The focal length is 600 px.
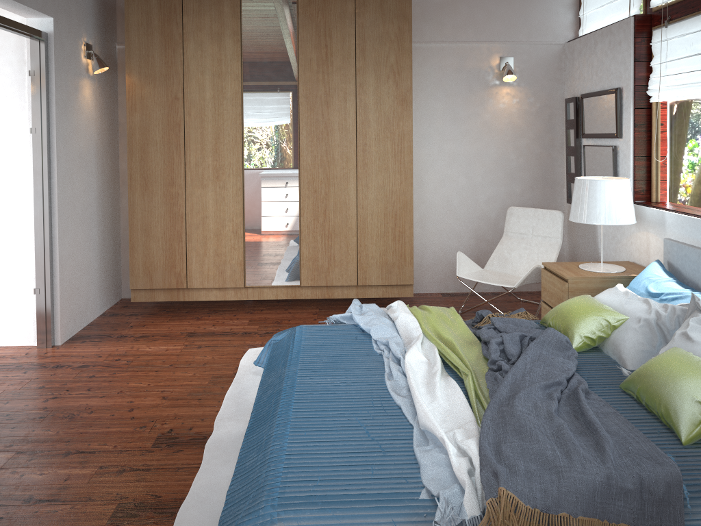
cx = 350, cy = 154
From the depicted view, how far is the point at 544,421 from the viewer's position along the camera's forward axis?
1.97m

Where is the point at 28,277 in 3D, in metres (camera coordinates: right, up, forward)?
(-2.16, -0.82, 4.00)

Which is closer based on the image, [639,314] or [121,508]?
[121,508]

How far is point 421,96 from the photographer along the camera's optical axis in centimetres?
523

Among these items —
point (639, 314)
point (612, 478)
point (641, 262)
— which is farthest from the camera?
point (641, 262)

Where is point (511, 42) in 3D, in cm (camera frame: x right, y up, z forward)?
(141, 98, 523)

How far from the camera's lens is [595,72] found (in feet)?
15.3

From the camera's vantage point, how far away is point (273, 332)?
167 inches

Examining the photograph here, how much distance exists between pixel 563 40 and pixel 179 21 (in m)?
3.26

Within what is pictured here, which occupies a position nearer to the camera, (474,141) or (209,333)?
(209,333)

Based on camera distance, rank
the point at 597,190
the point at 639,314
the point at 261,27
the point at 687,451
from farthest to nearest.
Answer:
the point at 261,27 > the point at 597,190 > the point at 639,314 > the point at 687,451

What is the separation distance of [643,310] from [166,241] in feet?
10.9

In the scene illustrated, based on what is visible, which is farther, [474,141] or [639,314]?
[474,141]

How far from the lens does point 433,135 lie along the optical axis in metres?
5.24

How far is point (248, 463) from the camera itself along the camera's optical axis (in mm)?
2095

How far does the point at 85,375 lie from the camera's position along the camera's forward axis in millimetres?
3493

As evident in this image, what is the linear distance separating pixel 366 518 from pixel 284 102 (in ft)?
10.8

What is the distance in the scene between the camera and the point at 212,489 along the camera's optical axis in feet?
7.61

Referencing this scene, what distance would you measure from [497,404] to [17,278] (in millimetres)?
3328

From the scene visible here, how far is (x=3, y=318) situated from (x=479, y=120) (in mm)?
3936

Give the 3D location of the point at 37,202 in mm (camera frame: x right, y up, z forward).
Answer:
(-2066, -315, 3941)

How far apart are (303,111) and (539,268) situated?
2078 millimetres

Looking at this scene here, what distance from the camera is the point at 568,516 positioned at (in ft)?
5.34
